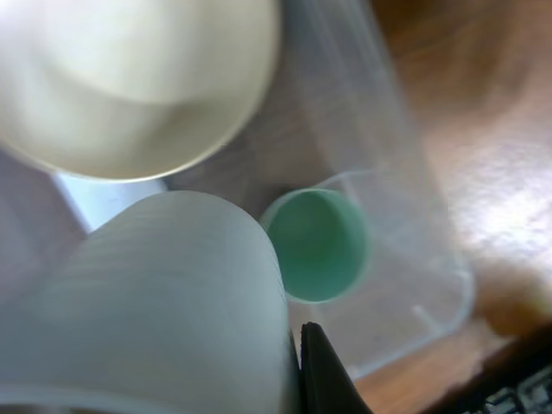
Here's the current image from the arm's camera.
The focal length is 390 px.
the surface at [253, 163] range from camera:
33.3 cm
the surface at [268, 51] range from camera:
27.3 cm
the surface at [160, 89] range from camera:
29.1 cm
